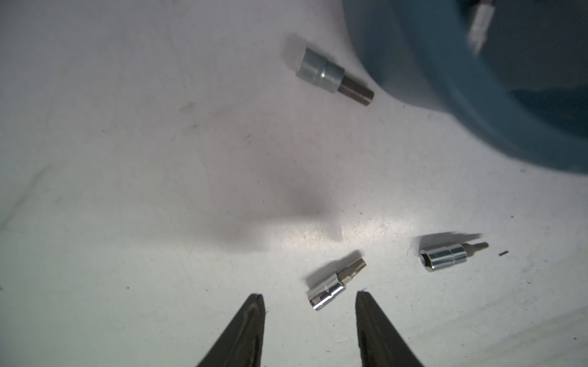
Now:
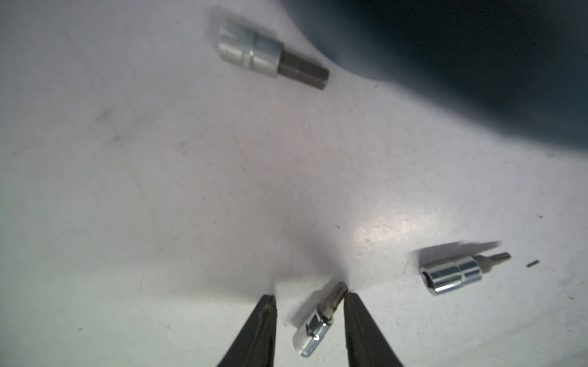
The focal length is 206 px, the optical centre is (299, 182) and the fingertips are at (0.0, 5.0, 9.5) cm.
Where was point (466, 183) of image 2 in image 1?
[461, 187]
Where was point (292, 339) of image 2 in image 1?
[308, 295]
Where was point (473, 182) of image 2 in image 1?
[466, 186]
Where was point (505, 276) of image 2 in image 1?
[482, 262]
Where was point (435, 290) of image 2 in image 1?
[432, 268]
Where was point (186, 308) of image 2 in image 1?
[226, 273]
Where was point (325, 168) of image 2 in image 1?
[358, 165]
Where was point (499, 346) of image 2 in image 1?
[472, 320]
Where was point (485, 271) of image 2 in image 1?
[470, 255]
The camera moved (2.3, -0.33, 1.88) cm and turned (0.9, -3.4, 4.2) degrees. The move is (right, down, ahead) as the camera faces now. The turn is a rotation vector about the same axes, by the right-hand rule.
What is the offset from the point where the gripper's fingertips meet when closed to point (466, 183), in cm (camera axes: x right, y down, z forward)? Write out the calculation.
Match in image 1: (461, 187)
Lens distortion: small
Without the rotation = (461, 187) rotated by (-0.9, 3.4, -4.2) degrees = (482, 178)
Disparity in x = 482 − 466 = 16 px
Pixels from centre = 482 − 299 = 183 px
Depth = (focal length × move right − pixels from centre × move ahead) ÷ disparity = (206 × 2.3 − 183 × 1.88) ÷ 16 = (473.8 − 344.04) ÷ 16 = 129.76 ÷ 16 = 8.1 cm
Right of the camera = (x − centre x) × depth ÷ focal length = (466 − 299) × 8.1 ÷ 206 = 6.6 cm
Down from the camera = (y − centre y) × depth ÷ focal length = (183 − 182) × 8.1 ÷ 206 = 0.0 cm
From the fingertips = (right, down, depth) − fingertips = (6.6, 0.0, 8.1) − (0.0, 5.0, 9.5) = (6.6, -5.0, -1.4) cm
Would closing now pinch that exact spot? no
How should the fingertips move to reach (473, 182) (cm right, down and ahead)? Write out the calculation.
Match in image 1: (466, 186)
Lens distortion: small
Without the rotation = (466, 186) rotated by (-0.9, 3.4, -4.2) degrees = (487, 176)
Disparity in x = 487 − 473 = 14 px
Pixels from centre = 487 − 299 = 188 px
Depth = (focal length × move right − pixels from centre × move ahead) ÷ disparity = (206 × 2.3 − 188 × 1.88) ÷ 14 = (473.8 − 353.44) ÷ 14 = 120.36 ÷ 14 = 8.6 cm
Right of the camera = (x − centre x) × depth ÷ focal length = (473 − 299) × 8.6 ÷ 206 = 7.3 cm
Down from the camera = (y − centre y) × depth ÷ focal length = (182 − 182) × 8.6 ÷ 206 = 0.0 cm
From the fingertips = (right, down, depth) − fingertips = (7.3, 0.0, 8.6) − (0.0, 5.0, 9.5) = (7.3, -5.0, -0.9) cm
Would closing now pinch that exact spot? no
